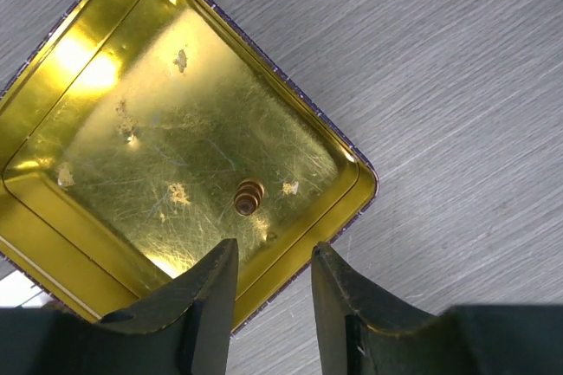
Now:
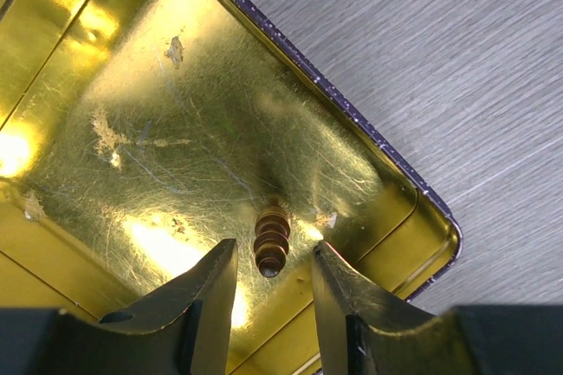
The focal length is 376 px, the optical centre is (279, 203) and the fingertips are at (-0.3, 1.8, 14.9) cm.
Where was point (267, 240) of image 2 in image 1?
[245, 192]
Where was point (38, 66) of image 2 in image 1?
[79, 70]
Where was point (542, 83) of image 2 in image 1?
[444, 87]
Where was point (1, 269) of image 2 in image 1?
[33, 227]
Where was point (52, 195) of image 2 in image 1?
[80, 166]
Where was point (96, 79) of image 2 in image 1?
[121, 79]
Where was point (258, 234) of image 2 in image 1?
[238, 191]
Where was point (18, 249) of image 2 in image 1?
[48, 211]
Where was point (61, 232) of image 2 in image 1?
[85, 196]
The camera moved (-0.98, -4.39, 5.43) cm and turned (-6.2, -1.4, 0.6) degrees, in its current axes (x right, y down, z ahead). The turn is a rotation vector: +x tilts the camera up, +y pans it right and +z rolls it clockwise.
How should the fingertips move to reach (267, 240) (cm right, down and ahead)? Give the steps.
Match in image 1: (245, 192)
Lens distortion: small
With the camera's turn undone = (245, 192) rotated by (6.2, 1.4, -0.6) degrees = (254, 151)
Parallax in y = 151 - 240 = -89 px
Pixels from centre = 151 - 203 = -52 px
Depth = (focal length × move down - pixels from centre × move ahead) / parallax = (376 × (-4.39) - (-52) × 5.43) / (-89) = (-1650.64 - (-282.36)) / (-89) = -1368.28 / (-89) = 15.4 cm
Right of the camera = (x - centre x) × depth / focal length = (267 - 279) × 15.4 / 376 = -0.5 cm
Down from the camera = (y - centre y) × depth / focal length = (240 - 203) × 15.4 / 376 = 1.5 cm
Offset = (right, down, depth) - fingertips = (-0.5, 1.5, 15.4) - (-0.3, 1.8, 14.9) = (-0.2, -0.3, 0.5) cm
Between the fingers? maybe
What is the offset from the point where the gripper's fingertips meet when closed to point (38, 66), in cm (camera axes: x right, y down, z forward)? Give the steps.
Match in image 1: (79, 70)
Lens distortion: small
With the camera's turn undone = (79, 70) rotated by (6.2, 1.4, -0.6) degrees = (80, 26)
Parallax in x = 80 - 38 = 42 px
Pixels from centre = 80 - 279 = -199 px
Depth = (focal length × move right - pixels from centre × move ahead) / parallax = (376 × (-0.98) - (-199) × 5.43) / 42 = (-368.48 - (-1080.57)) / 42 = 712.09 / 42 = 17.0 cm
Right of the camera ≈ -11.1 cm
Down from the camera ≈ -6.3 cm
Offset = (right, down, depth) - fingertips = (-11.1, -6.3, 17.0) - (-0.3, 1.8, 14.9) = (-10.8, -8.1, 2.1) cm
Between the fingers? no
